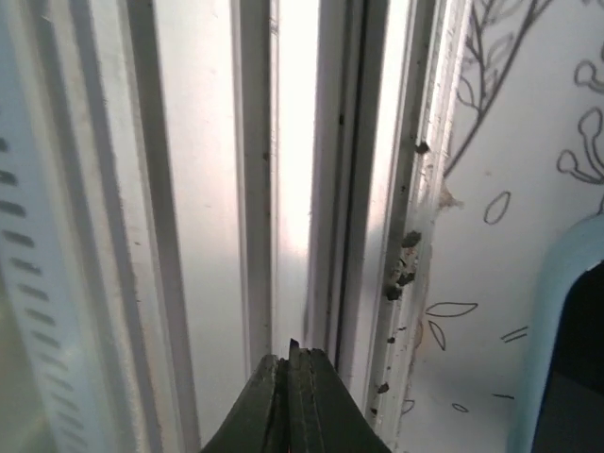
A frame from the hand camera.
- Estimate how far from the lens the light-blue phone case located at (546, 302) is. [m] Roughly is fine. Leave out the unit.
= 0.07
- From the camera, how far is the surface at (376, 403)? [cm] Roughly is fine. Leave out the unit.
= 11
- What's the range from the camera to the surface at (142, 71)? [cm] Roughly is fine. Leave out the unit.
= 10
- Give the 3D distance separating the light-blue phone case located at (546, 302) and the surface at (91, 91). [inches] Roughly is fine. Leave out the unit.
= 4
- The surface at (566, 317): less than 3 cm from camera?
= Nope
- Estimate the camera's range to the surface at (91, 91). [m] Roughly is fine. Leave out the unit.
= 0.10
